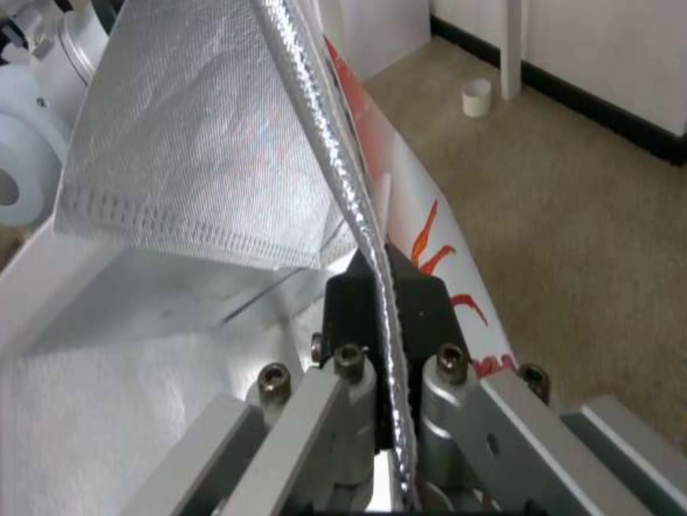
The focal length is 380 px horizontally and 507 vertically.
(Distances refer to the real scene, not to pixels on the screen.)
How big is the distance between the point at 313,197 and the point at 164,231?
0.205 feet

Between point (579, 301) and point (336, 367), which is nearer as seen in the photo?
point (336, 367)

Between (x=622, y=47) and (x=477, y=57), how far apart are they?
1.628 ft

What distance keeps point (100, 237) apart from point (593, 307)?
78.2cm

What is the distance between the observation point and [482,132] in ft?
3.440

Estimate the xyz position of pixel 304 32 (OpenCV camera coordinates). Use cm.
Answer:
(-1.0, -4.3, 9.4)

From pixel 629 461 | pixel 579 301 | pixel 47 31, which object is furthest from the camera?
pixel 579 301

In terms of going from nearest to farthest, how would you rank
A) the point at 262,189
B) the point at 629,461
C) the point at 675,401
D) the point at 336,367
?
1. the point at 629,461
2. the point at 336,367
3. the point at 262,189
4. the point at 675,401

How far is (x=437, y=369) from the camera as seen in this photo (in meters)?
0.091

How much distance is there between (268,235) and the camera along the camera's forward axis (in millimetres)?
172

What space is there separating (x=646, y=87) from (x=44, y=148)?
1.059 m

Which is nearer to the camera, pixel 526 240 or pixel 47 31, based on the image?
pixel 47 31

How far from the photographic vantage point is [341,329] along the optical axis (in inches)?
4.10

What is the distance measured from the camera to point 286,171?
0.528 feet

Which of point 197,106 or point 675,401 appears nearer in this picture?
point 197,106

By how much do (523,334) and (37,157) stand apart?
70.9 centimetres

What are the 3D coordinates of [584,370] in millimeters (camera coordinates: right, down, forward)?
(405, 142, 628)

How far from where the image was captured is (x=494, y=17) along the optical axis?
1137 millimetres

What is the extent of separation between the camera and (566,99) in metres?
1.005

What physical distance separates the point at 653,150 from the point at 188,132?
3.446 ft

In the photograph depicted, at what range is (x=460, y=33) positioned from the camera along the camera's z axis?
1.295 m

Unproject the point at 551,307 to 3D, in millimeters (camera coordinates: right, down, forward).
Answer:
(393, 71, 708)

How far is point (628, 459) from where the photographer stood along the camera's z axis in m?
0.067
